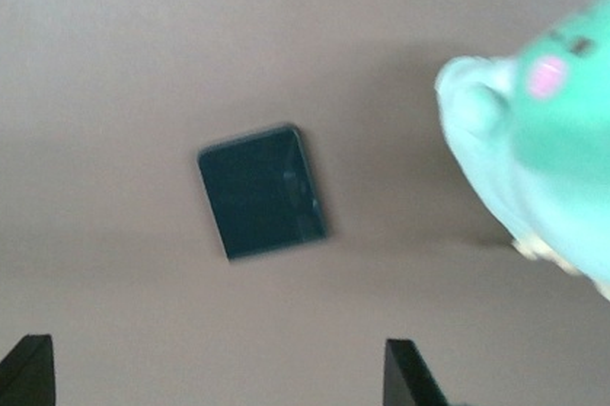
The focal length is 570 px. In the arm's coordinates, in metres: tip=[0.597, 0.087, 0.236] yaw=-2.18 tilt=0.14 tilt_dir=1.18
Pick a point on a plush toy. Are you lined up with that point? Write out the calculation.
Plush toy: at (585, 137)
Spot straight below the gripper: (287, 185)
Error right in the picture ≈ 0.125 m
Error up in the picture ≈ 0.054 m
Picture right, in the arm's axes = (cos(yaw), sin(yaw)) = (cos(-2.18), sin(-2.18)) = (-0.572, -0.820)
Picture up, in the arm's axes = (-sin(yaw), cos(yaw)) = (0.820, -0.572)
Move = error right * picture right + error up * picture up = 0.125 * (-0.572, -0.820) + 0.054 * (0.820, -0.572) = (-0.027, -0.133) m
New position = tip + move = (0.597, 0.087) + (-0.027, -0.133) = (0.570, -0.046) m
Length of the move = sqrt((-0.027)^2 + (-0.133)^2) = 0.136 m
Lined up (within 0.02 m)? 0.136 >= 0.02, so no
